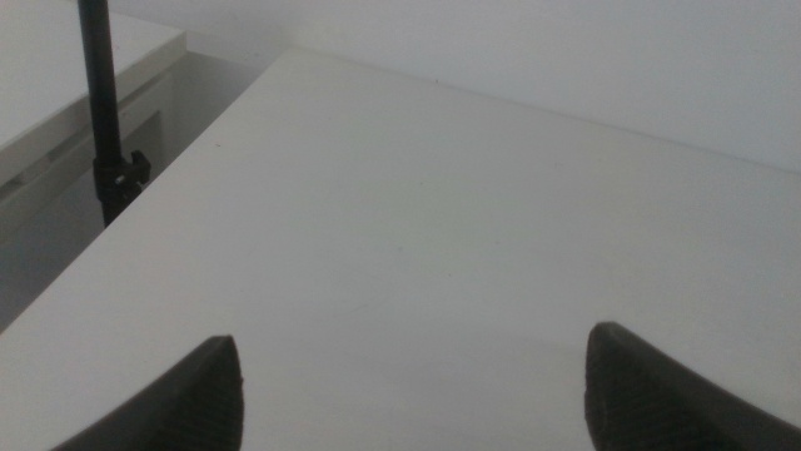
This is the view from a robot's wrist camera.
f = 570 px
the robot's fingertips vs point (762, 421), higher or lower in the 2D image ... Higher
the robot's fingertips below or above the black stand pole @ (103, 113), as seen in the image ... Below
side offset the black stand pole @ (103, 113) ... Left 20 cm
